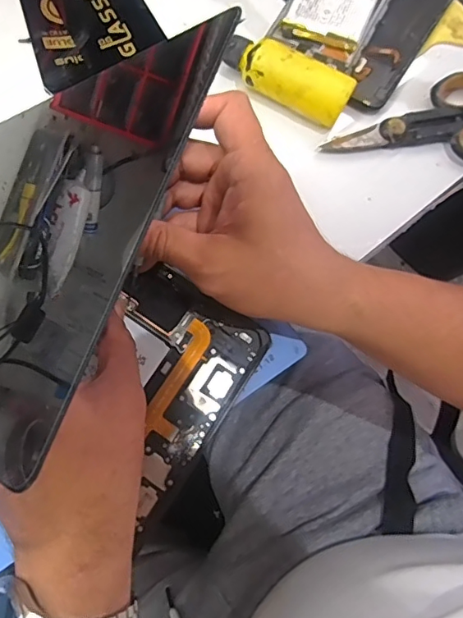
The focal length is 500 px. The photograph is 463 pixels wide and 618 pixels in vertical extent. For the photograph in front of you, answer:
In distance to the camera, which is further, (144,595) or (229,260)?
(144,595)

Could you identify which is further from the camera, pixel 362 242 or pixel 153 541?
pixel 153 541

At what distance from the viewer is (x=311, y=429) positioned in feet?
1.591

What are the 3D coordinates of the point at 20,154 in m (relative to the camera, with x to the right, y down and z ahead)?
(-0.197, -0.144, 0.434)

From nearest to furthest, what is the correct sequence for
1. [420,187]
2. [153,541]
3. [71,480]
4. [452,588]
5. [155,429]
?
[71,480]
[155,429]
[452,588]
[420,187]
[153,541]

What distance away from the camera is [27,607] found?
221 mm

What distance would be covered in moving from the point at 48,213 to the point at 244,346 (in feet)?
0.894

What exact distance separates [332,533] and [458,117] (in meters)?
0.347

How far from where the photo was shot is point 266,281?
0.880 ft

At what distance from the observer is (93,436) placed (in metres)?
0.232

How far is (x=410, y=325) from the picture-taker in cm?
29.9

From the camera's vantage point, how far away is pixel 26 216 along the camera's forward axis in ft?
1.416

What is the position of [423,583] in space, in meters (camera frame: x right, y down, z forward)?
(0.117, 0.171, 0.344)

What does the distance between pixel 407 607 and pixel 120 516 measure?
7.91 inches

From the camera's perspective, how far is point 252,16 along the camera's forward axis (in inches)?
15.76

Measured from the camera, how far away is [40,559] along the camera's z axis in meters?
0.228

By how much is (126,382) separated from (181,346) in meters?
0.053

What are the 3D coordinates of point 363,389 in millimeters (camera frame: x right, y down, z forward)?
(124, 76, 513)

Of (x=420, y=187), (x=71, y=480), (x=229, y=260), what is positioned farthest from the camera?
(x=420, y=187)

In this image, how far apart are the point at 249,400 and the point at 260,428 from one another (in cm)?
2.9

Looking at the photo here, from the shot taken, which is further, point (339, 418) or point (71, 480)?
point (339, 418)

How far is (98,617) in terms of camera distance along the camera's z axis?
0.227 metres

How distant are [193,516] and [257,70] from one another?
48.0 cm
